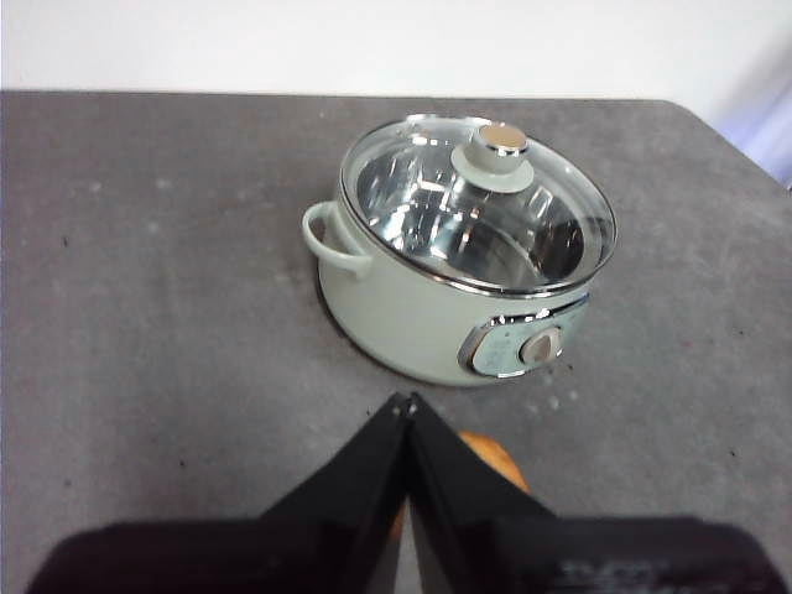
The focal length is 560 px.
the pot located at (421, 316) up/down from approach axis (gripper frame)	down 90 mm
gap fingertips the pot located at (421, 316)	292 mm
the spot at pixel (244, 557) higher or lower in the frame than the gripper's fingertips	lower
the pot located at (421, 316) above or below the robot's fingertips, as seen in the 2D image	above
